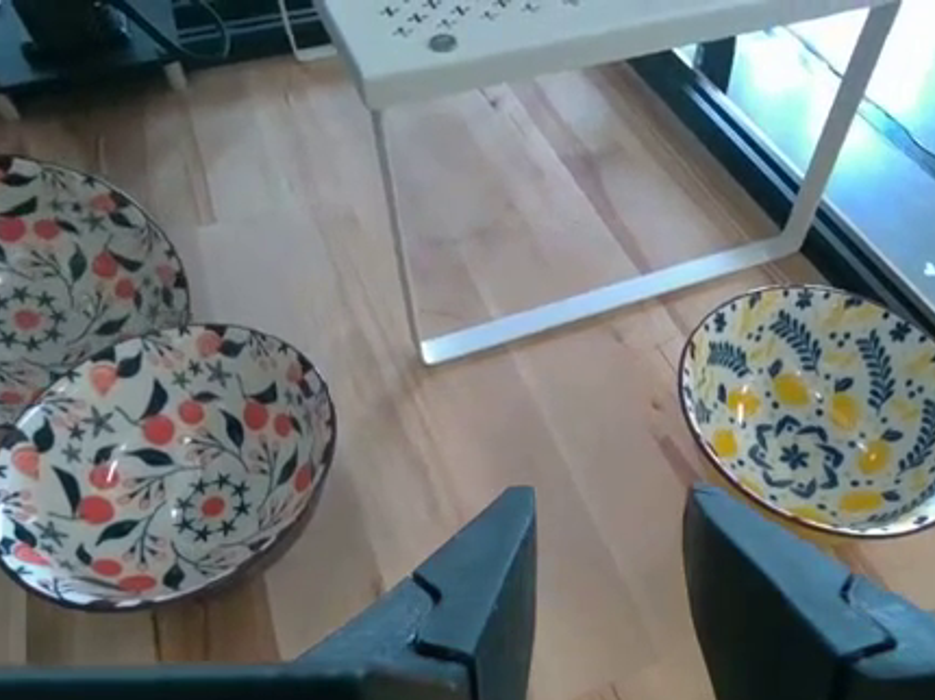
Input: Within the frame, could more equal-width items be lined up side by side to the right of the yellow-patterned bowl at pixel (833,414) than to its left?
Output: no
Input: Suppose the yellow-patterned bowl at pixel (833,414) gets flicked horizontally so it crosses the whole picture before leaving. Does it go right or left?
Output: left
